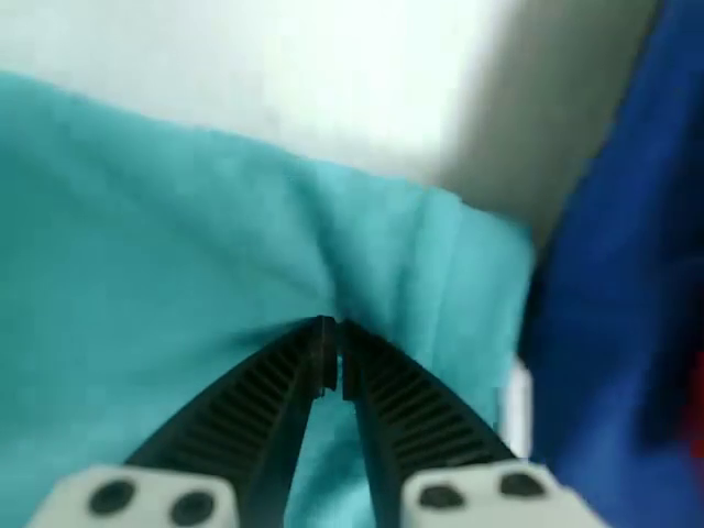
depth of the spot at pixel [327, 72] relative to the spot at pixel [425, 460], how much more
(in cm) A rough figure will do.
around 3 cm

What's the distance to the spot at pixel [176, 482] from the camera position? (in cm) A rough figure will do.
around 7 cm

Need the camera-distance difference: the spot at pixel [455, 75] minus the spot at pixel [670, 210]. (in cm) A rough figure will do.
around 4 cm

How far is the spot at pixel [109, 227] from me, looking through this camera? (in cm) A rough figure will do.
around 12 cm

